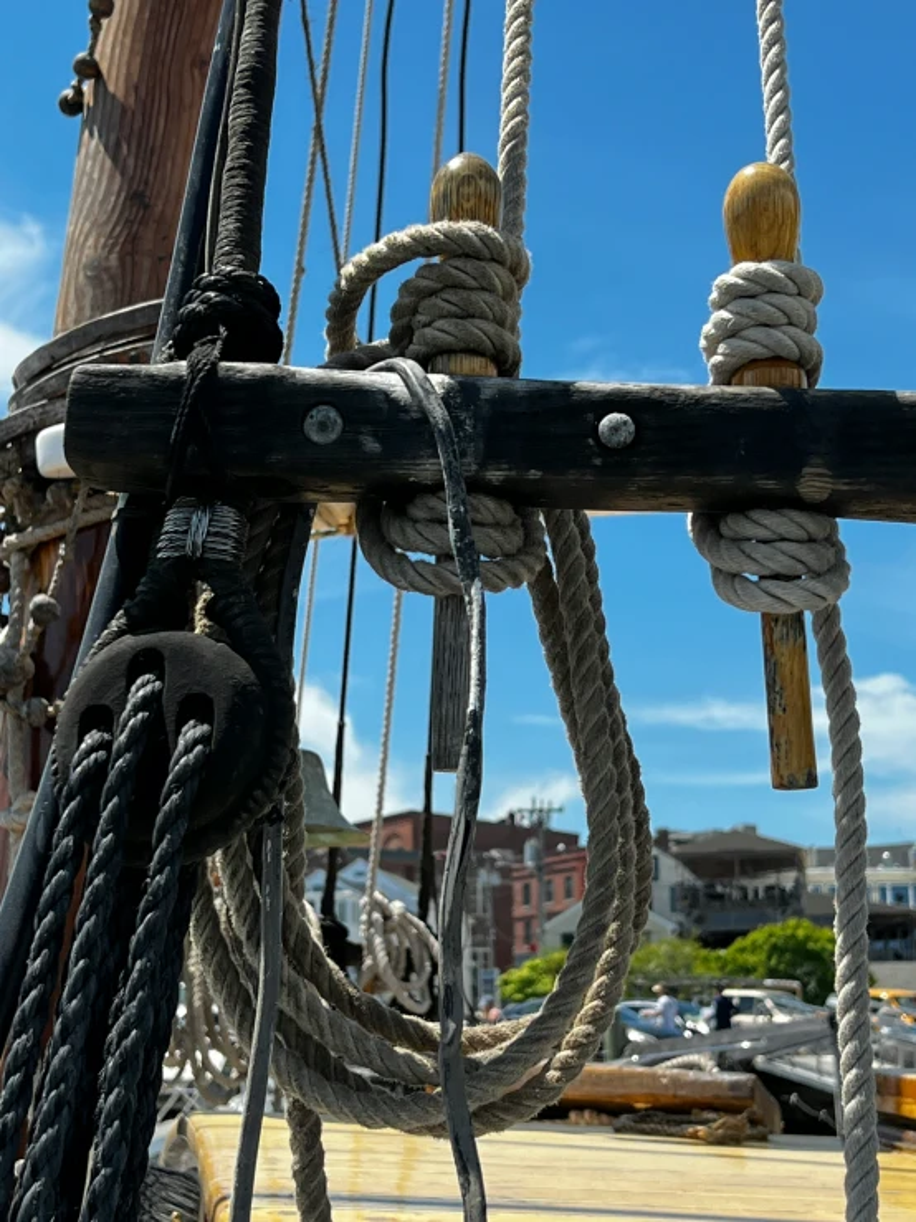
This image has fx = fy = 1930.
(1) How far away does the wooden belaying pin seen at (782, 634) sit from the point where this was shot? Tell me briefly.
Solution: 1.25 metres or so.
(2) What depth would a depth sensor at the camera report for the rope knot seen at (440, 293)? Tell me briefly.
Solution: 1.26 metres from the camera.
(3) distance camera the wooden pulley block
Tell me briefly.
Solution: It's roughly 1.15 metres from the lens.
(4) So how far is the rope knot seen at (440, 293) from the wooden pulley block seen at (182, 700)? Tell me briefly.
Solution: Around 0.32 metres, point to point.
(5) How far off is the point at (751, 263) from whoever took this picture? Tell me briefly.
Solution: It's 1.26 metres away.
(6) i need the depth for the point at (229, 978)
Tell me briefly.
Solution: That's 1.28 metres.
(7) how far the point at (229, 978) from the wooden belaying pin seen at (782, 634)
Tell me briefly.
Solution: Around 0.43 metres, point to point.
